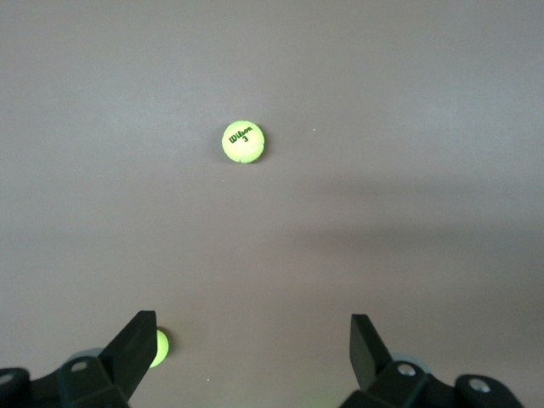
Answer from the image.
1. For this image, determine the depth of pixel <37, 314>.
Approximately 64 centimetres.
2. How far off is pixel <511, 350> from pixel <524, 305>?
Approximately 10 centimetres.
3. I need to know: is pixel <511, 350> over 40 centimetres from the camera? Answer yes or no.
Yes.
4. Depth reading at pixel <441, 357>?
Approximately 65 centimetres.
5. Are the camera and pixel <218, 115> separated by more than 34 centimetres? Answer yes or no.
Yes.
6. How far into the scene is pixel <524, 305>, counting from the camera?
Approximately 63 centimetres.
